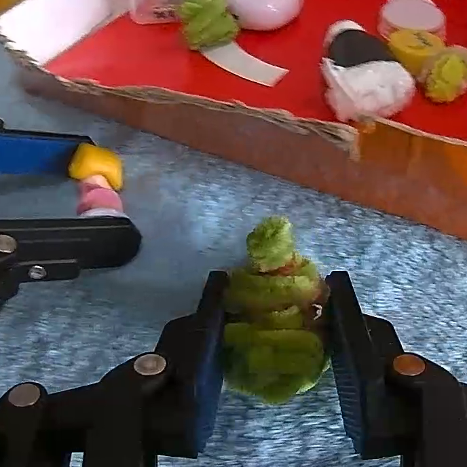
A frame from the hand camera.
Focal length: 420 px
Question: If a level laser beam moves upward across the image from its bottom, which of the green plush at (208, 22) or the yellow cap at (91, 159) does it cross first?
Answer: The yellow cap.

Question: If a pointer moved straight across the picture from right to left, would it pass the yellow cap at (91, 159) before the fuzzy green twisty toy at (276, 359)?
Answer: No.

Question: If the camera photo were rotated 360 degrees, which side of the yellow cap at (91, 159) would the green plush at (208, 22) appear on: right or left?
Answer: Right.

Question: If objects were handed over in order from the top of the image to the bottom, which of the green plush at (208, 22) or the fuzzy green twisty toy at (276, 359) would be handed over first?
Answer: The green plush.

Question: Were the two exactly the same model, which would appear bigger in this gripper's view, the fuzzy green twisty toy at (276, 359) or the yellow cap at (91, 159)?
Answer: The fuzzy green twisty toy.

